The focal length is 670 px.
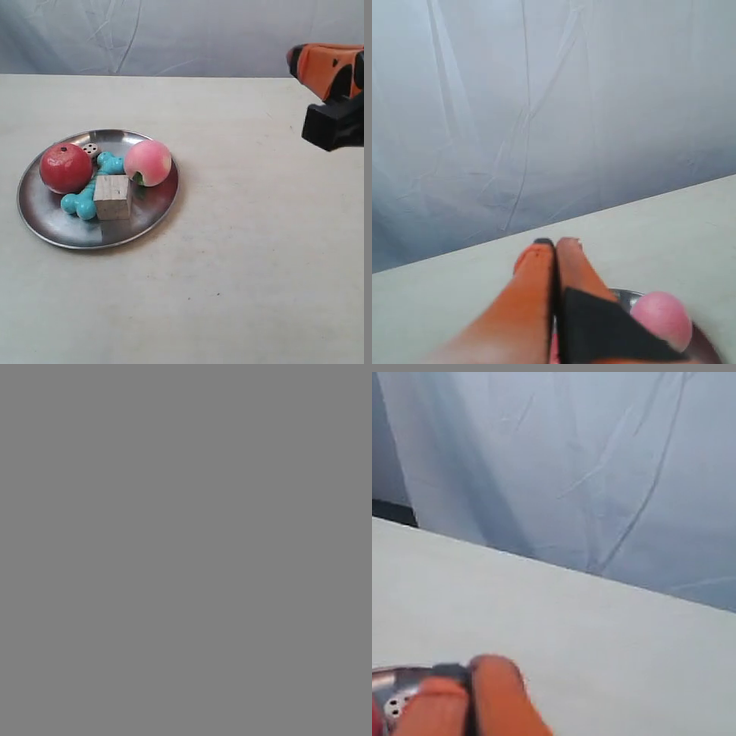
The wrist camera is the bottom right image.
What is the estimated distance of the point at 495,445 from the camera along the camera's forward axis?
0.96 metres

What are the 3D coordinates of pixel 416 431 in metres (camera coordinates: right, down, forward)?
(-0.217, -0.194, 1.046)

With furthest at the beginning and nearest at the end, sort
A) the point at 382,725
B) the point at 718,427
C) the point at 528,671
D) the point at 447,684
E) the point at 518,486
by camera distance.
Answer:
the point at 518,486, the point at 718,427, the point at 528,671, the point at 382,725, the point at 447,684

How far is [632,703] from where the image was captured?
59.2 cm

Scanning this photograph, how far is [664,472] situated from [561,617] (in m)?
0.23

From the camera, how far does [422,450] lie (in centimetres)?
105.7

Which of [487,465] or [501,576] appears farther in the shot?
[487,465]

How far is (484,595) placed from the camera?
0.74m

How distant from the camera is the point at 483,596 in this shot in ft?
2.42

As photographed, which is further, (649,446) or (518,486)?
(518,486)

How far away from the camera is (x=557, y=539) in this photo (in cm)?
96.6

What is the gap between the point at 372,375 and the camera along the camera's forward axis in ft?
3.87

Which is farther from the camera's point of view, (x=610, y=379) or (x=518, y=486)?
(x=518, y=486)

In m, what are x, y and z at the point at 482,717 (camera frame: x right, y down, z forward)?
(-0.010, 0.023, 0.096)

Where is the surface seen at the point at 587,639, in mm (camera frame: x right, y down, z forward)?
(32, 83, 669)

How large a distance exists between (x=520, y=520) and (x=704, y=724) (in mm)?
492

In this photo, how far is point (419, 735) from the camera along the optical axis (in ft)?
0.29

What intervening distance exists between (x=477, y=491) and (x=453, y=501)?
0.211 ft

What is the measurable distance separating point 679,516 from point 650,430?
0.364ft

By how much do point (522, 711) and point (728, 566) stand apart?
0.76m

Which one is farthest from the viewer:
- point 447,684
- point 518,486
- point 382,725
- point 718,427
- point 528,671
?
point 518,486

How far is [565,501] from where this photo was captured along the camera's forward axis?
926 millimetres

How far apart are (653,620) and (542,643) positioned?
0.11 m
